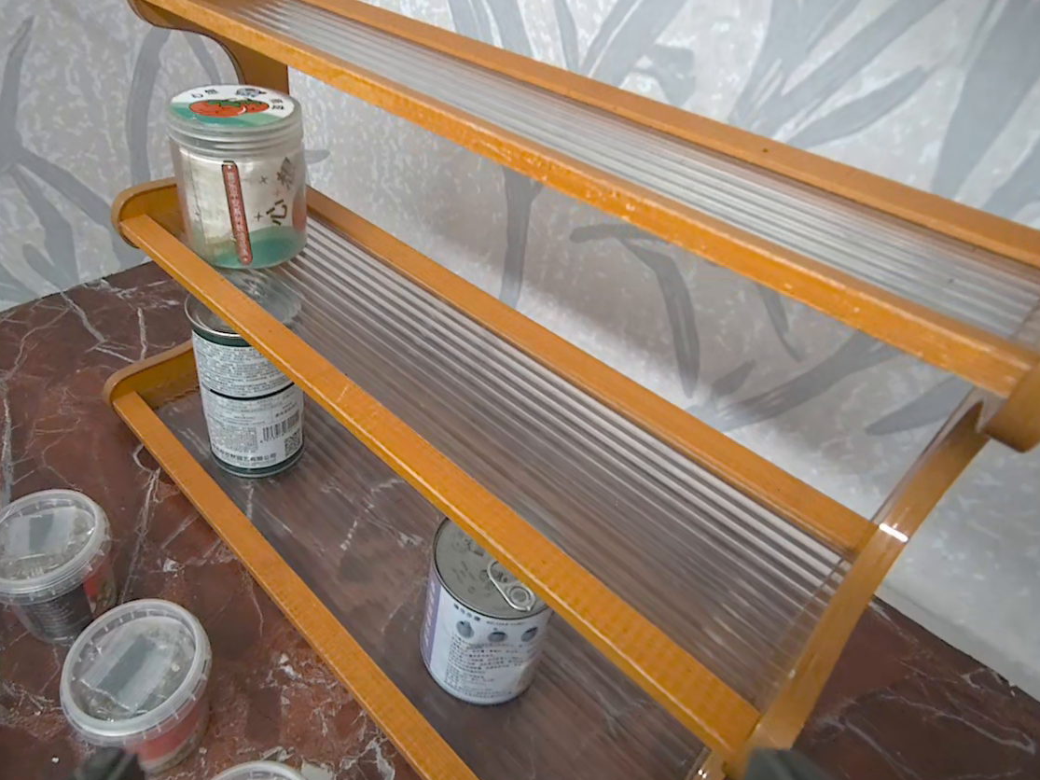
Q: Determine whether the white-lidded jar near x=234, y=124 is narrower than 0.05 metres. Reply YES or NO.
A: NO
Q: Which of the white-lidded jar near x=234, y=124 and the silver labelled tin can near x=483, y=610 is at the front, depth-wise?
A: Between the white-lidded jar near x=234, y=124 and the silver labelled tin can near x=483, y=610, the one more in the foreground is the silver labelled tin can.
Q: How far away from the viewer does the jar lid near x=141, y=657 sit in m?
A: The distance from the camera to the jar lid near x=141, y=657 is 0.328 metres.
